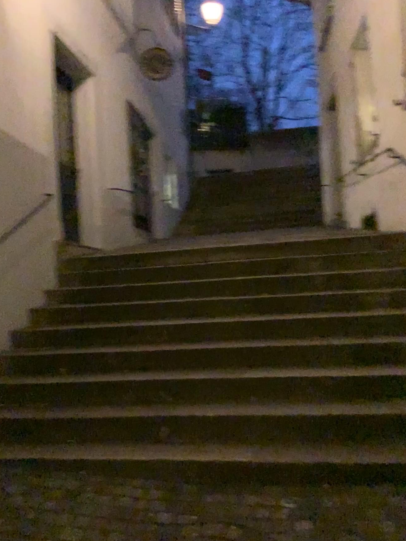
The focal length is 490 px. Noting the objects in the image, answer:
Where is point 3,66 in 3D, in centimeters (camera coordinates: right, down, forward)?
(-171, -174, 420)

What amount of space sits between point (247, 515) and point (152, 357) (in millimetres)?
1611

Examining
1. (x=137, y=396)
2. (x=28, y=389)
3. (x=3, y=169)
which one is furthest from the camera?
(x=3, y=169)

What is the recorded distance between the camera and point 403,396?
2.98 metres

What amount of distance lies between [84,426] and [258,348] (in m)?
1.35

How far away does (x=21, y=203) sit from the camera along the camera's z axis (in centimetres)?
441

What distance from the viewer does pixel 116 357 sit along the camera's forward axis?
12.4ft

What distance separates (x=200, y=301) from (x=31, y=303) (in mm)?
1535

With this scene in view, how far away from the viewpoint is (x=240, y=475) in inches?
104

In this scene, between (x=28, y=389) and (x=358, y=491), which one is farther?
(x=28, y=389)

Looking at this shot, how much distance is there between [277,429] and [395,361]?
1.00 m

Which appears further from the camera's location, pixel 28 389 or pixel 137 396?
pixel 28 389

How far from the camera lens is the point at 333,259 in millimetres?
4658

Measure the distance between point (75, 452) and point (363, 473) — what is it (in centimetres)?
165

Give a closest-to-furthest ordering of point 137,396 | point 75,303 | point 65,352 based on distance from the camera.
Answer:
point 137,396, point 65,352, point 75,303

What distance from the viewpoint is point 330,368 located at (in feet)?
10.8

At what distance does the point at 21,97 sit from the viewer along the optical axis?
450 cm

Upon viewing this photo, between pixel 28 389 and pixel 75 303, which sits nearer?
pixel 28 389

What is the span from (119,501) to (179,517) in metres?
0.34

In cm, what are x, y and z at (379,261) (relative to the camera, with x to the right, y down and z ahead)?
(158, -8, 437)

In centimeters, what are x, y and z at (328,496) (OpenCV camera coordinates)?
(62, 111, 240)

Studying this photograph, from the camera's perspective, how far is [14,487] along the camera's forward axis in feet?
8.46

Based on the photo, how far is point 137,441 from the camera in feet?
9.88
